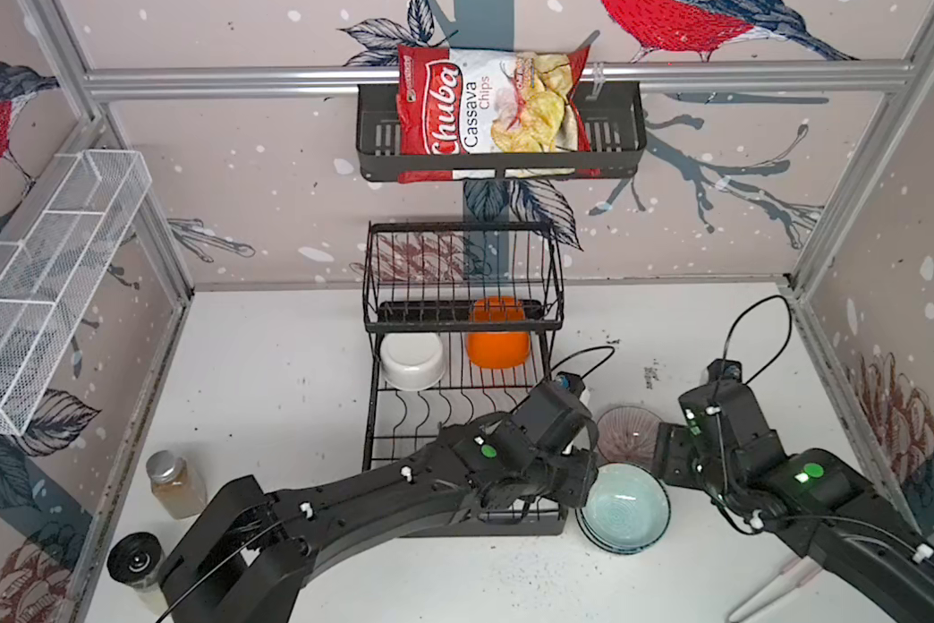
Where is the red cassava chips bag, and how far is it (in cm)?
(464, 115), 88.4 cm
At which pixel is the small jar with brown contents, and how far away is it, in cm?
(176, 485), 87.8 cm
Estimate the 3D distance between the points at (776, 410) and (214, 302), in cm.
101.5
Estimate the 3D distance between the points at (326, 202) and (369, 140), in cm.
22.5
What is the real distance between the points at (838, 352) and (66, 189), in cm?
126.8
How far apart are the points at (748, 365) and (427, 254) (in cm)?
60.1
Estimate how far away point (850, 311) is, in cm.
112.7
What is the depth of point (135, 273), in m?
1.129
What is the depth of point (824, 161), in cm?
107.2
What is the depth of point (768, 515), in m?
0.547
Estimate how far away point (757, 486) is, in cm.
56.4
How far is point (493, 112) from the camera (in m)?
0.883
